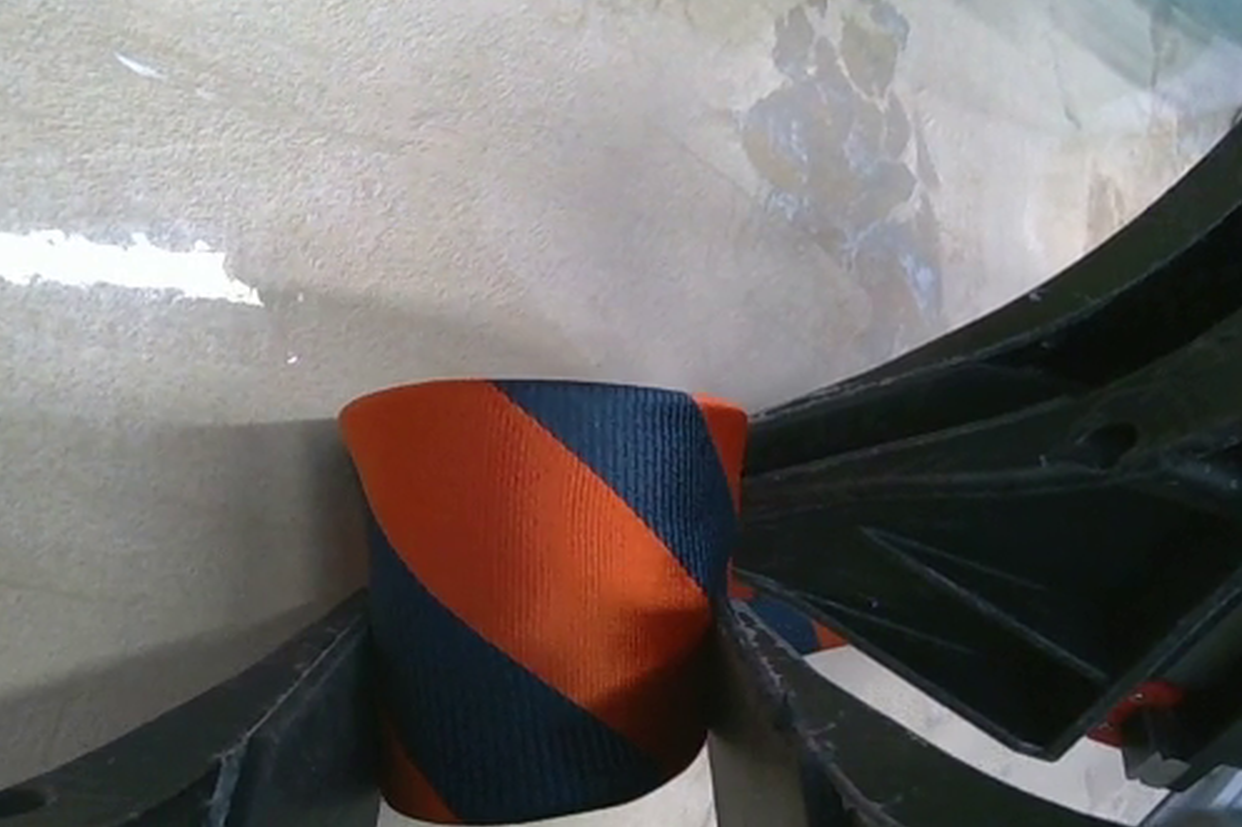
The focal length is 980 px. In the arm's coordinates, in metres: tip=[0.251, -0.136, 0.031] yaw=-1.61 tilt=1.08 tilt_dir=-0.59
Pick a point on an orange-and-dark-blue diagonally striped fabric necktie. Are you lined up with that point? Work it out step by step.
Orange-and-dark-blue diagonally striped fabric necktie: pixel (551, 515)
Going straight down, the gripper lands at: (549, 616)
Error right in the picture ≈ -0.020 m
Error up in the picture ≈ 0.016 m
Picture right, in the arm's axes = (cos(yaw), sin(yaw)) = (cos(-1.61), sin(-1.61)) = (-0.039, -0.999)
Picture up, in the arm's axes = (-sin(yaw), cos(yaw)) = (0.999, -0.039)
Move = error right * picture right + error up * picture up = -0.020 * (-0.039, -0.999) + 0.016 * (0.999, -0.039) = (0.017, 0.019) m
Goal = tip + move = (0.251, -0.136) + (0.017, 0.019) = (0.268, -0.117) m
Length of the move = sqrt(0.017^2 + 0.019^2) = 0.025 m
Lined up (within 0.02 m)? 0.025 >= 0.02, so no
